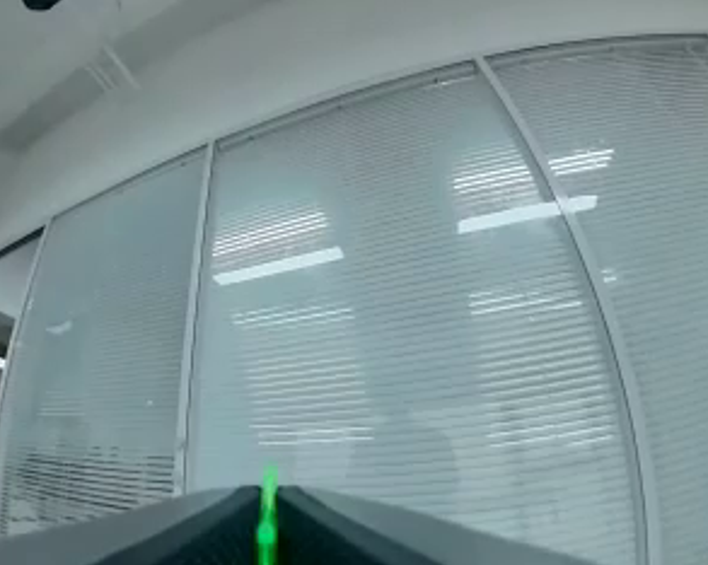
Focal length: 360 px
Estimate the camera's range to the spot at [134, 78]. (in meters) Just the number. -> 1.95
What's the depth to the spot at [209, 10] in meters? Just the number. -> 1.86
I want to know how far the spot at [192, 44] is from the camera. (in meters) Just the number. -> 1.94
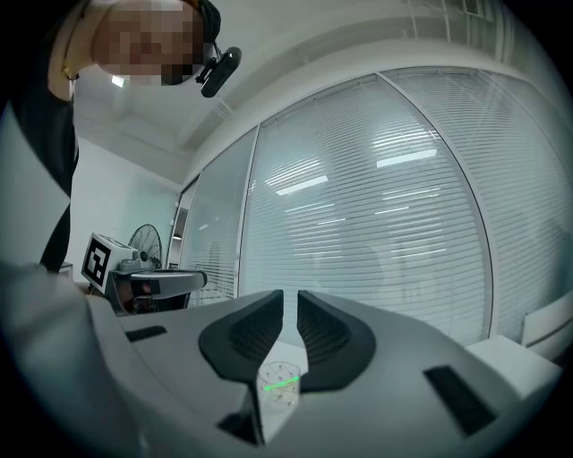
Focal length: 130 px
Estimate the camera's range to the spot at [377, 208]. (in meters) Just the number. -> 0.44
What's the depth to the spot at [209, 161] in meters? Just the number. -> 1.46
I want to know how far the spot at [366, 133] is from the camera. (in meters) Just the number. -> 0.53
